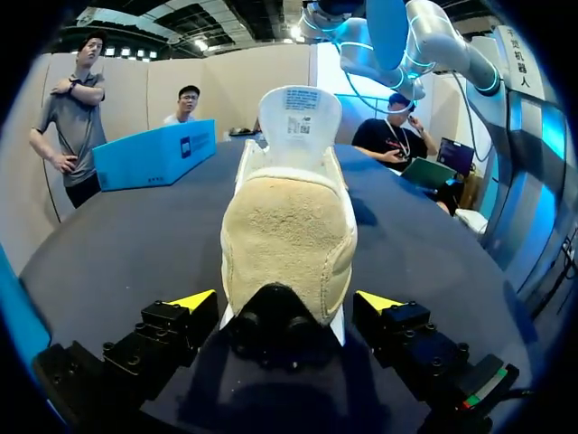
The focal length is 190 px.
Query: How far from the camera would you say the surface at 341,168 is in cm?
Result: 52.9 cm
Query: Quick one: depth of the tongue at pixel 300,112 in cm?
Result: 15.8 cm
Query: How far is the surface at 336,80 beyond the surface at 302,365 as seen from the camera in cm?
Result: 141.7 cm
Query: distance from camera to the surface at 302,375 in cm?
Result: 10.0 cm
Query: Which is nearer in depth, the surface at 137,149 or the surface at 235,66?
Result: the surface at 137,149
